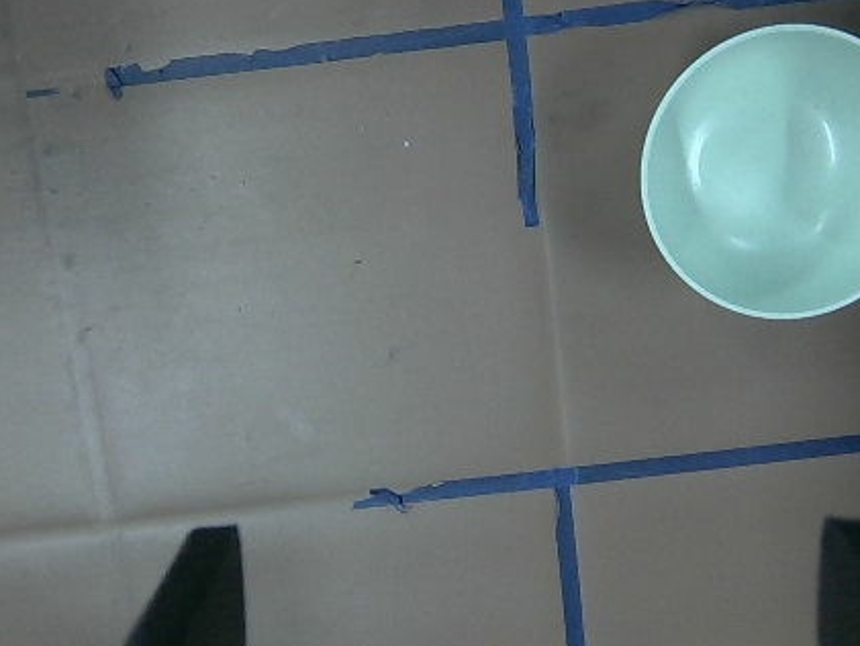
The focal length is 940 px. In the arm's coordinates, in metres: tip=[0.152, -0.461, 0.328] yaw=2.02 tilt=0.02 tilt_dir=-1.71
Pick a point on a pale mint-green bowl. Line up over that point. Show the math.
Pale mint-green bowl: at (789, 172)
Spot straight below the gripper: (491, 260)
Error right in the image ≈ 0.152 m
Error up in the image ≈ 0.044 m
Image right, in the arm's axes = (cos(yaw), sin(yaw)) = (cos(2.02), sin(2.02)) = (-0.434, 0.901)
Image up, in the arm's axes = (-sin(yaw), cos(yaw)) = (-0.901, -0.434)
Move = error right × image right + error up × image up = 0.152 × (-0.434, 0.901) + 0.044 × (-0.901, -0.434) = (-0.106, 0.118) m
Goal = tip + move = (0.152, -0.461) + (-0.106, 0.118) = (0.046, -0.343) m
Length of the move = √((-0.106)² + 0.118²) = 0.159 m
Already lined up (within 0.02 m)? 0.159 ≥ 0.02, so no
